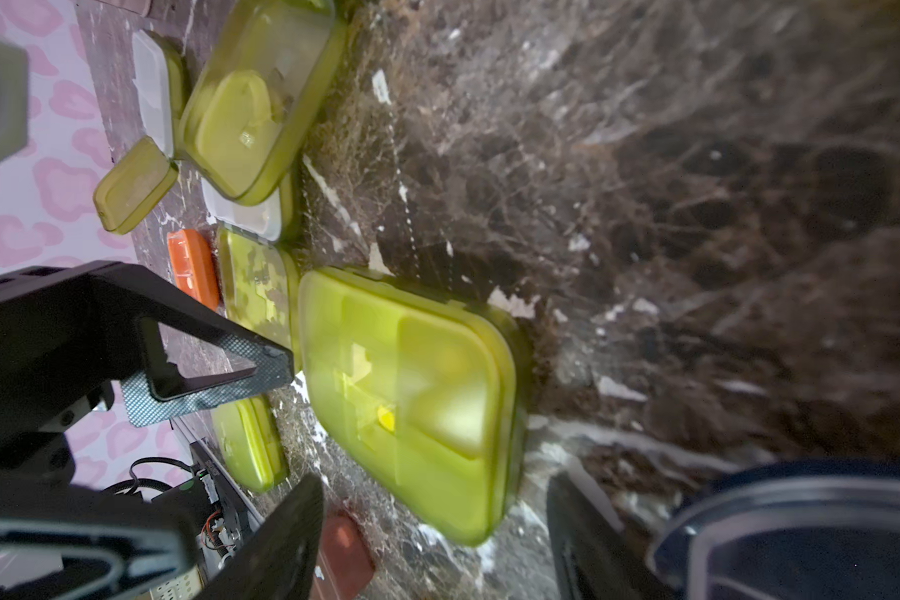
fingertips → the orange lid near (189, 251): 10.3 inches
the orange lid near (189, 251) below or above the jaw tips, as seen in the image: above
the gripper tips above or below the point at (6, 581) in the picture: above
